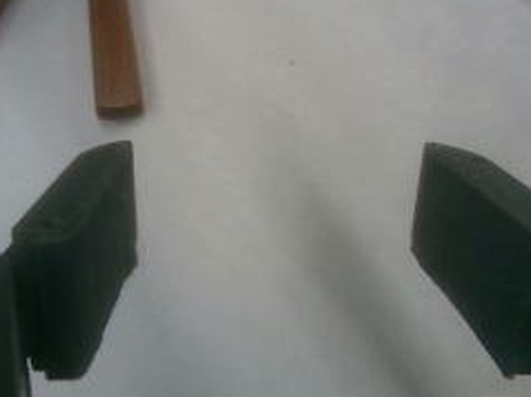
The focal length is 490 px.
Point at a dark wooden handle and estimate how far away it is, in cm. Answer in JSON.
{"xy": [119, 99], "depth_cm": 16.8}
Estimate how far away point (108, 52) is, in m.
0.175
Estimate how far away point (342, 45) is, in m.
0.171
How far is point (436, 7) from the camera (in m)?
0.169
